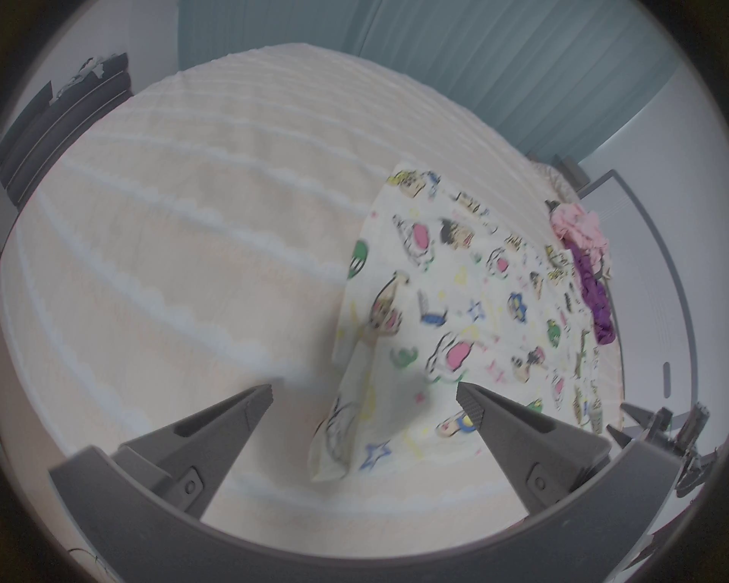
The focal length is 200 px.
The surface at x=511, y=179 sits 42 cm from the camera.
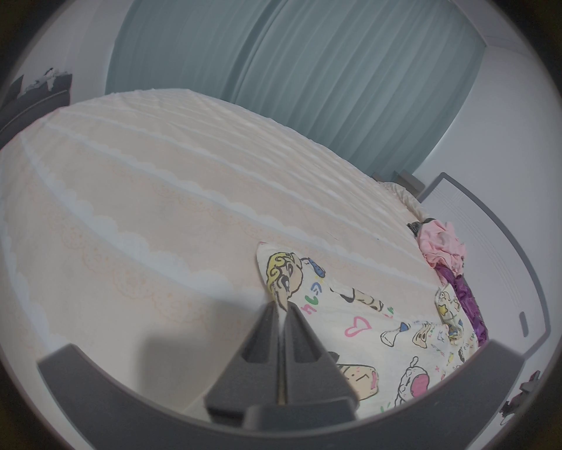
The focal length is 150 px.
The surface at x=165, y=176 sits 12 cm from the camera.
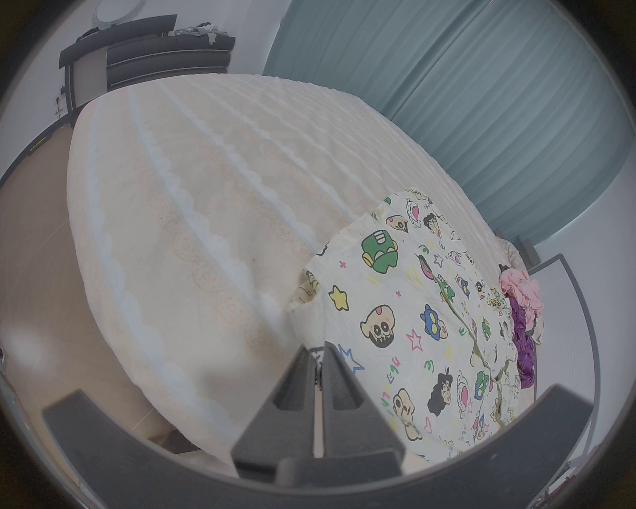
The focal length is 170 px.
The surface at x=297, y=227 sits 17 cm from the camera.
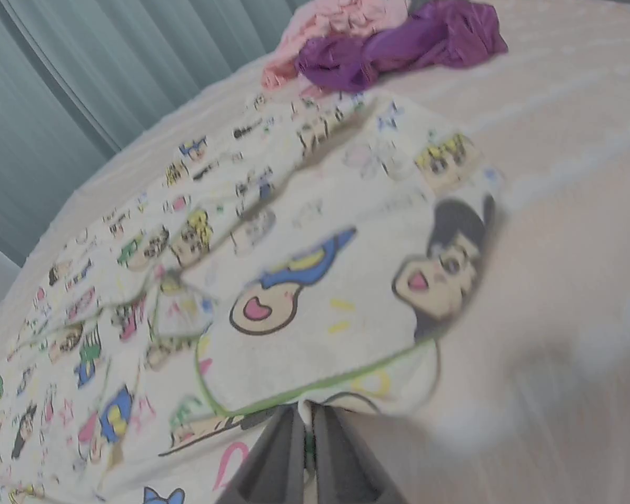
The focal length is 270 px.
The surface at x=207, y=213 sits 21 cm from the camera.
